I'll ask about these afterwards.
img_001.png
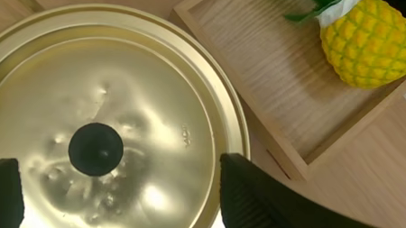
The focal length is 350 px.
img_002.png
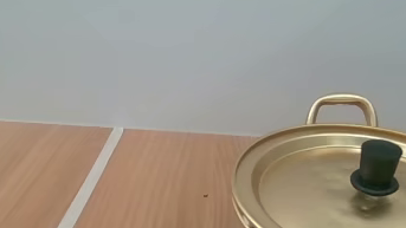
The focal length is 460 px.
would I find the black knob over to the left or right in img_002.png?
right
